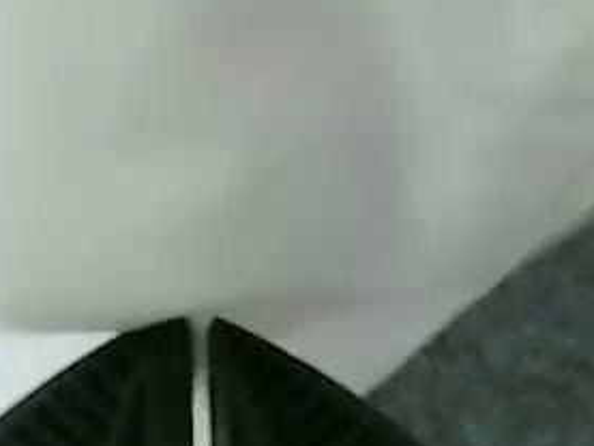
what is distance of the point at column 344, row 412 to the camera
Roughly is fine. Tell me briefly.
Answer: I'd estimate 112 millimeters.
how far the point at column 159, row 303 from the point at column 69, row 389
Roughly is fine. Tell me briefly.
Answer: Around 40 millimeters, point to point.
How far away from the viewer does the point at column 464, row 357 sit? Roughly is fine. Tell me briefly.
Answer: It's about 162 millimeters away.
